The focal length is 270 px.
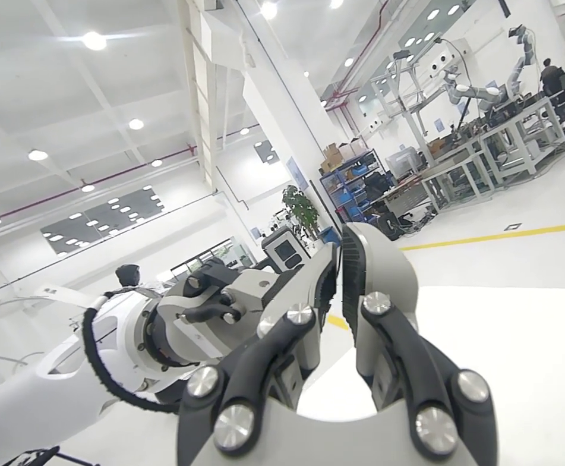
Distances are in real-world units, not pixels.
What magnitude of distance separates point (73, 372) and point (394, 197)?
14.626 feet

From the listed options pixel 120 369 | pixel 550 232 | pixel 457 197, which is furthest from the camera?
pixel 457 197

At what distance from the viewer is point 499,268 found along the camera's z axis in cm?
166.6

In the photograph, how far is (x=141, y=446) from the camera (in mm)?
2688

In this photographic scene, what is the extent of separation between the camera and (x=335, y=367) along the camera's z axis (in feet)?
2.14

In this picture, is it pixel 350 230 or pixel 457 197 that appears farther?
pixel 457 197

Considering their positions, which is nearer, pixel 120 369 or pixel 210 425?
pixel 210 425

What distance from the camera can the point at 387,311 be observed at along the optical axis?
78 mm

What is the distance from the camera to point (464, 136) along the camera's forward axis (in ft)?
11.63

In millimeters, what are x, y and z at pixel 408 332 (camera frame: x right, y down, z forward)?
(37, 29, 70)

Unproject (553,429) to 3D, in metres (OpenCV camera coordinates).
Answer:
(0.324, 0.237, 0.249)

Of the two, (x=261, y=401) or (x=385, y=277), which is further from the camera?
(x=385, y=277)

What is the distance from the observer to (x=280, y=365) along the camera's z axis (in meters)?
0.08

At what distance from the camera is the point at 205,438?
6.2 centimetres

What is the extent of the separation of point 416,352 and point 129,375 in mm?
258

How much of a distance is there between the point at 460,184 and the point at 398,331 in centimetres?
470.6

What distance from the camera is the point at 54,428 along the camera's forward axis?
0.975 feet

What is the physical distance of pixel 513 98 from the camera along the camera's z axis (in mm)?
2899

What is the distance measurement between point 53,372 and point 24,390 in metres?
0.02

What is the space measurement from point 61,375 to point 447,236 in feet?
11.01

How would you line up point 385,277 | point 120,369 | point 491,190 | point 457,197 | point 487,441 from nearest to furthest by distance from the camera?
point 487,441 < point 385,277 < point 120,369 < point 491,190 < point 457,197

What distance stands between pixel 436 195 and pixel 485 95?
1629 mm

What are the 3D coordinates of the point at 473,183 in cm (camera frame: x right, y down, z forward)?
(265.5, -69.4, 320.3)
